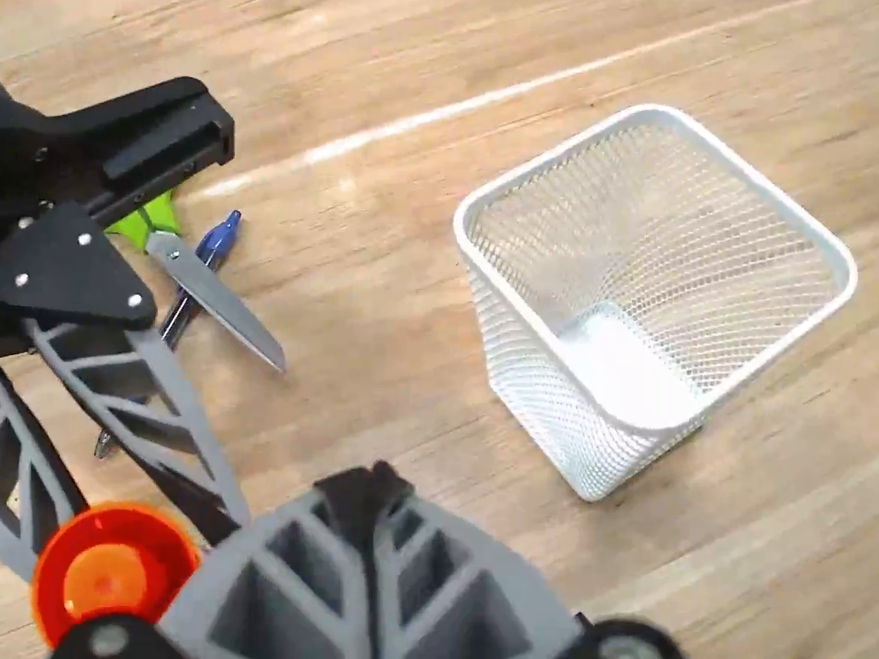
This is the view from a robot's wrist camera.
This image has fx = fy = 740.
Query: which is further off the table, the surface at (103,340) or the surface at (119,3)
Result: The surface at (103,340)
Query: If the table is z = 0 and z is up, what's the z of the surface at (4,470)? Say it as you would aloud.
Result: Seventeen centimetres
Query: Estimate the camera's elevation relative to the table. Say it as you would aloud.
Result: Twenty-nine centimetres
